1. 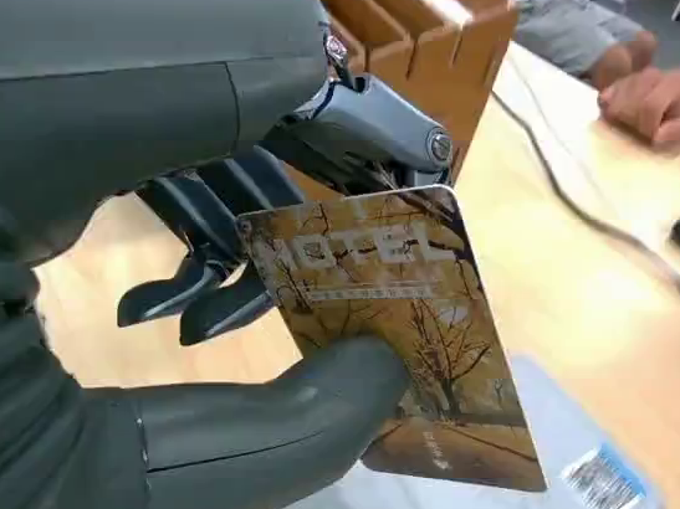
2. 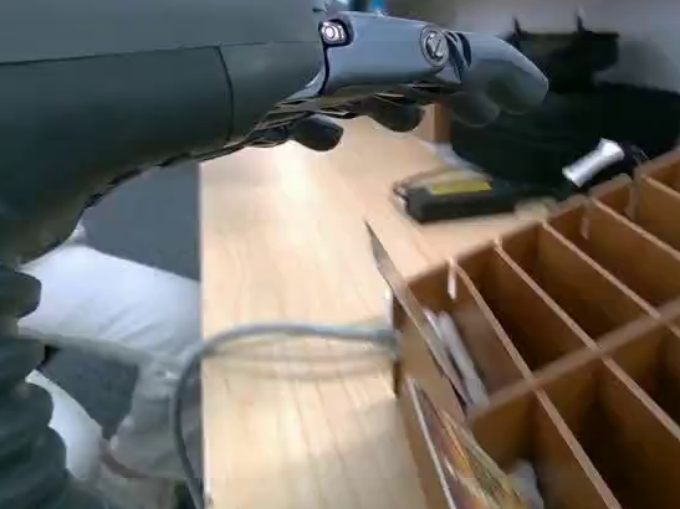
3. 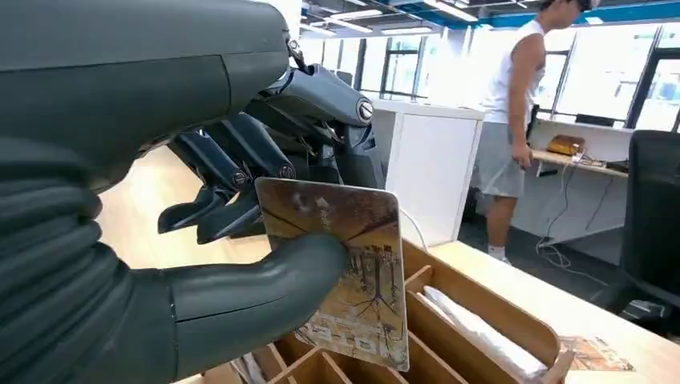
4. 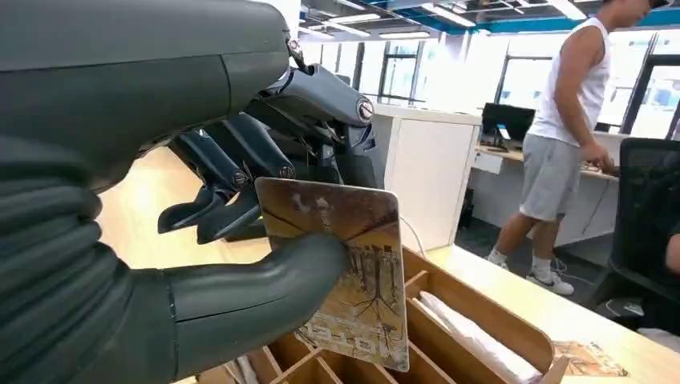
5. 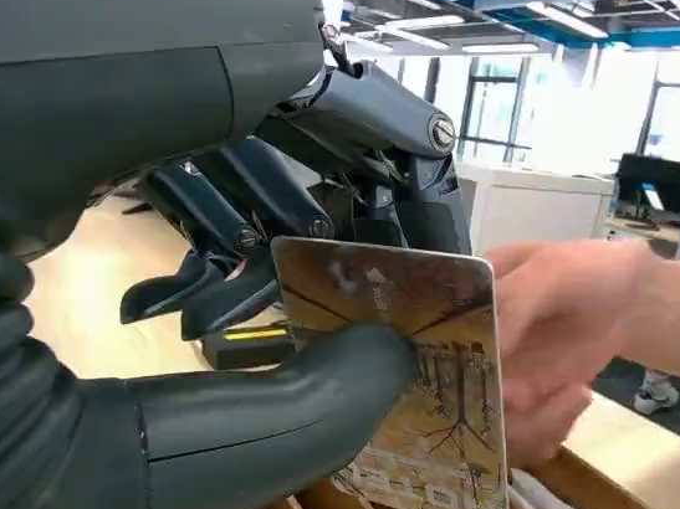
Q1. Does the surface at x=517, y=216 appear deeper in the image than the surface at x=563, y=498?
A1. yes

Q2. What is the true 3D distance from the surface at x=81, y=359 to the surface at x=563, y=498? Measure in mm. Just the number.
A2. 503

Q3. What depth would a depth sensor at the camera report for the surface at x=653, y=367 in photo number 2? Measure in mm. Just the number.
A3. 169

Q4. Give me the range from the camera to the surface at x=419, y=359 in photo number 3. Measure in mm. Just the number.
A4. 207

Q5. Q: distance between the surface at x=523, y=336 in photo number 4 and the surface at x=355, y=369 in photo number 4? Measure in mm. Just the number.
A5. 105

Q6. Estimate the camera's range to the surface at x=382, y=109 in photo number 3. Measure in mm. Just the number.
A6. 492

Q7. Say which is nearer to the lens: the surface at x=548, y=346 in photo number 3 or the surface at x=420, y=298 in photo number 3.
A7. surface at x=548, y=346 in photo number 3

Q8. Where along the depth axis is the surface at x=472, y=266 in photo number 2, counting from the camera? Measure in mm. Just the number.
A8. 264

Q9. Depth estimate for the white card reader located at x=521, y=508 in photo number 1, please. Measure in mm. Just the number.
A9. 187

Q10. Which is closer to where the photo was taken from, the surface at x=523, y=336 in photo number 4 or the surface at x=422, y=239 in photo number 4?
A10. surface at x=523, y=336 in photo number 4

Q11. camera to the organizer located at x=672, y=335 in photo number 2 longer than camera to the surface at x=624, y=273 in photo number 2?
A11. no

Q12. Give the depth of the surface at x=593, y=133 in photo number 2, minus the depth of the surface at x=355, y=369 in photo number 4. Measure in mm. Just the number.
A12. 319

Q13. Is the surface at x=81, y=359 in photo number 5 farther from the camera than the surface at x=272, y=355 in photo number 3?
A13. yes

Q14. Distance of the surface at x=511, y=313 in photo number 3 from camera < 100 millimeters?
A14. no

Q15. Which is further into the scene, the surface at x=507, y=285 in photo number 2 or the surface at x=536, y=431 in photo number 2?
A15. surface at x=507, y=285 in photo number 2

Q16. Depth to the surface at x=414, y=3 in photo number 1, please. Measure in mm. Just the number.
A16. 279

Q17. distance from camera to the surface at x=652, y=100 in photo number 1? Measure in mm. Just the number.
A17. 456

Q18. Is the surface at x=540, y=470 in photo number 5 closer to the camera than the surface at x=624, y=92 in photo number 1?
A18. yes

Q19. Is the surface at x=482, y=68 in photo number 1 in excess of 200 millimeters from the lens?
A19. yes

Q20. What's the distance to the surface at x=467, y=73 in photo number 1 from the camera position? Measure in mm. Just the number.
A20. 263

